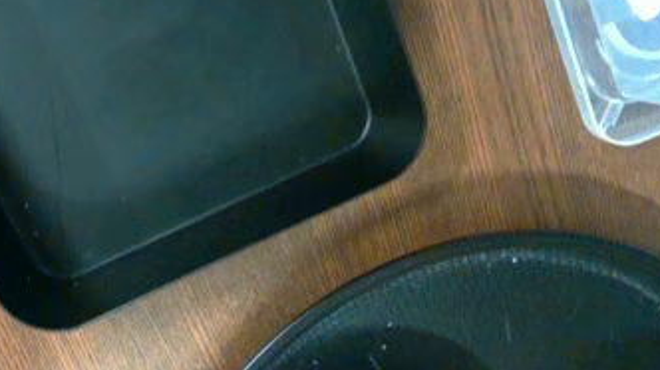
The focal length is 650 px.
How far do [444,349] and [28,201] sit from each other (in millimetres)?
218

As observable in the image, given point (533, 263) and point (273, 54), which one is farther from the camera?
point (533, 263)

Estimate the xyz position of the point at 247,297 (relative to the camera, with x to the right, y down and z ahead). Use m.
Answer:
(-0.040, 0.054, 0.307)

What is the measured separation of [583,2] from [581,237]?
4.40 inches

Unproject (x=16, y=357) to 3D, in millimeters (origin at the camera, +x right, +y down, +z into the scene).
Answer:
(-146, 80, 281)

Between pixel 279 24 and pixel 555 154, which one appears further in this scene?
pixel 555 154

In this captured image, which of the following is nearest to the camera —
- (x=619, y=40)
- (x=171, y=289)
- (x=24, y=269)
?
(x=24, y=269)

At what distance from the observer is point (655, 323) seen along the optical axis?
0.37 m

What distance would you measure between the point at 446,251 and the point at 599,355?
119 mm

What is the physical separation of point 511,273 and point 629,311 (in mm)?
77

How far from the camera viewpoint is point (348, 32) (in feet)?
0.98

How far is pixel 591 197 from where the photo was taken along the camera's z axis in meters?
0.35

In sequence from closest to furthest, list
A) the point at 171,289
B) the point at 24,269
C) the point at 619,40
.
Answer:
the point at 24,269 → the point at 171,289 → the point at 619,40

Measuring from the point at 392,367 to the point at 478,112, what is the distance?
0.13 meters

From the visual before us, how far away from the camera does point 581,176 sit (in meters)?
0.34

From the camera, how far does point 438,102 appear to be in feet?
1.04

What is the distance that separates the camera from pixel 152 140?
0.930 ft

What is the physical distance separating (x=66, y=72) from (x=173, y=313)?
0.389 ft

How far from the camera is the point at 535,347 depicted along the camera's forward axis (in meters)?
0.35

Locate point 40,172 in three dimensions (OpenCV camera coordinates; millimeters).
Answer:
(-126, -6, 272)

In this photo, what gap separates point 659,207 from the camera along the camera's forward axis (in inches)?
14.23

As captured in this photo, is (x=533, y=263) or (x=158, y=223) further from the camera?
(x=533, y=263)

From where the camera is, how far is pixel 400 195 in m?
0.32
